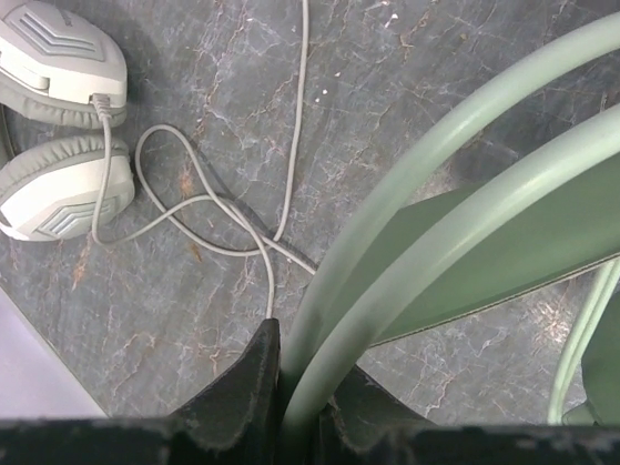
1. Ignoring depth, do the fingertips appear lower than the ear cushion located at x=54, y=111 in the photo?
Yes.
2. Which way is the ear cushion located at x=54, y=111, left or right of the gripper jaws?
Left for the ear cushion located at x=54, y=111.
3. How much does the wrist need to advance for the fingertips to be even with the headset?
I'd say 20.1 cm.
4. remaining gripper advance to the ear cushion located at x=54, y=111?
Approximately 19.0 cm.
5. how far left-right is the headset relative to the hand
Best guess: 16.1 cm to the left.
